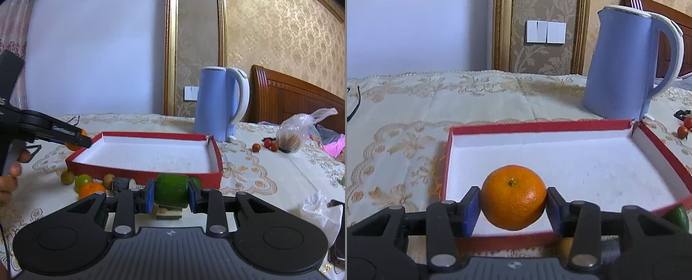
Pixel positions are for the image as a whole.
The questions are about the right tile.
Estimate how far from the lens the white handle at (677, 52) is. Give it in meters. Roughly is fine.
I'd say 0.36 meters.

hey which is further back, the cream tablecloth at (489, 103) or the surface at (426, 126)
The cream tablecloth at (489, 103) is further away.

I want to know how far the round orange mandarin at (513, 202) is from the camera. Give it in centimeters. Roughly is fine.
13 centimeters, roughly.

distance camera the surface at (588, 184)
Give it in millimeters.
306 millimeters, roughly.

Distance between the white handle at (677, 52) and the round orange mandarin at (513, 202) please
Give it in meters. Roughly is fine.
Straight line: 0.43 meters.

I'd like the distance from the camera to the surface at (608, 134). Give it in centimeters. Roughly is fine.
Roughly 40 centimeters from the viewpoint.

